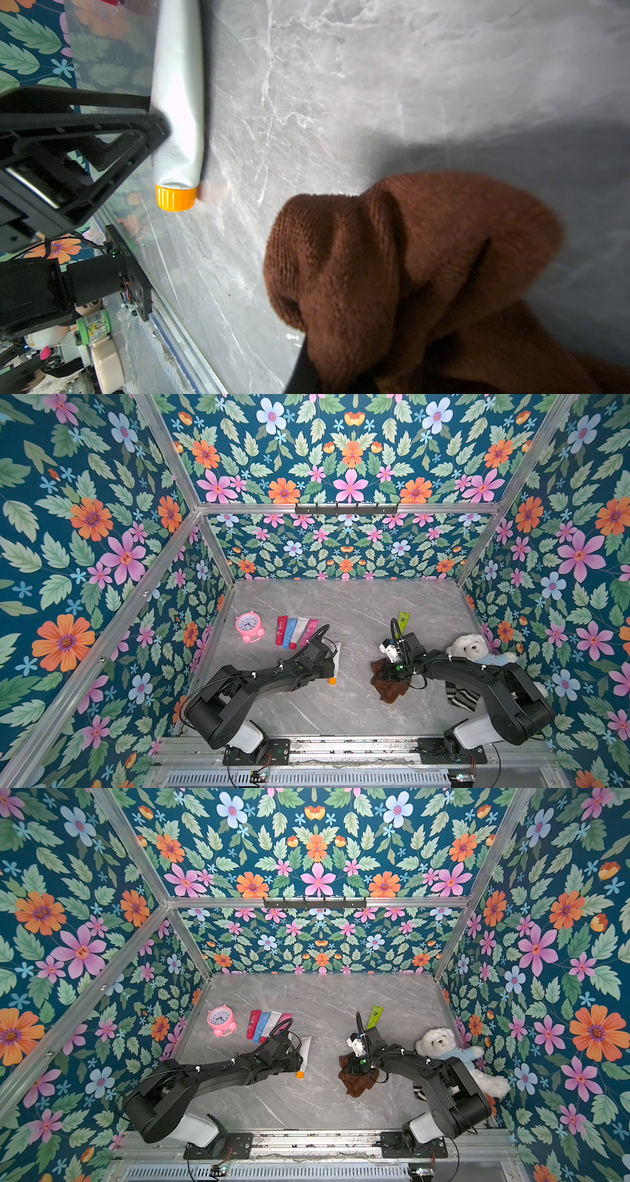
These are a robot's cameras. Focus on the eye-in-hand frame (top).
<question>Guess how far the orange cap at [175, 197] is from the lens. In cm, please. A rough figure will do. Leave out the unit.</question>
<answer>18</answer>
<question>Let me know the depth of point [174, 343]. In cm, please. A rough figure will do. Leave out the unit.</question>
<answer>30</answer>
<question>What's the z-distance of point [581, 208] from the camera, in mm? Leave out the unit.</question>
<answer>62</answer>
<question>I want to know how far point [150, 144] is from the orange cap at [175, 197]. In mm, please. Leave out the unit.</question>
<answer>41</answer>
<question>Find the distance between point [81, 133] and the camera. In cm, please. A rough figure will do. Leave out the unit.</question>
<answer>14</answer>
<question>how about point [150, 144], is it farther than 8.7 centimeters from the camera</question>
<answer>yes</answer>
